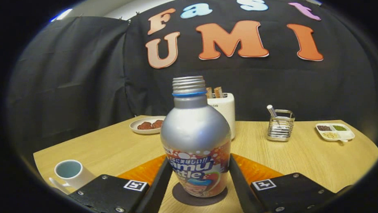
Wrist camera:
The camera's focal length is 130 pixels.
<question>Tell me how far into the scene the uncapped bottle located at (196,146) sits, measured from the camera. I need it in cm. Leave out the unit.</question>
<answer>10.2</answer>
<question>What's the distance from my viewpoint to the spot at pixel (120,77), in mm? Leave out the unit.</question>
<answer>971</answer>
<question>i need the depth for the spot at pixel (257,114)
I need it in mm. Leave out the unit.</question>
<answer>648</answer>
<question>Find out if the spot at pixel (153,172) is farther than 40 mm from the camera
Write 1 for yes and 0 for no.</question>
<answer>1</answer>
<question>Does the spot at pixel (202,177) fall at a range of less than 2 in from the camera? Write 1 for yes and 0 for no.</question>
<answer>0</answer>
